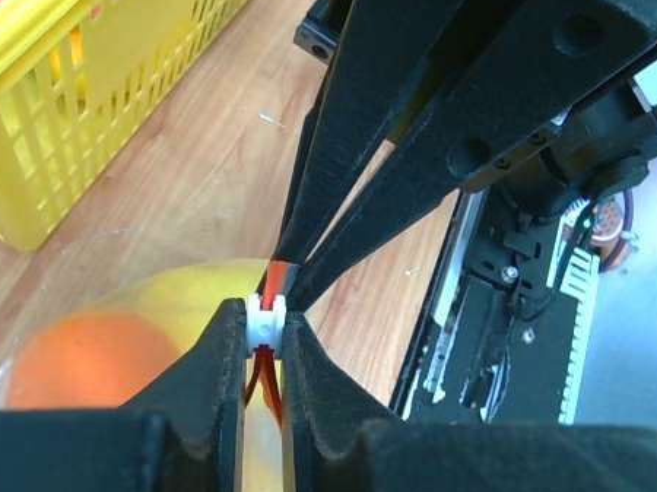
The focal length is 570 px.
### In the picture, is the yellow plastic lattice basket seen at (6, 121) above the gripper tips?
Yes.

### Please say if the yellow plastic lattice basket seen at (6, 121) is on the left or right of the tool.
Left.

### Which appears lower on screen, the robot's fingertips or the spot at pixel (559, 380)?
The spot at pixel (559, 380).

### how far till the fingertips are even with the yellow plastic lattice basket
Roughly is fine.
11 cm.

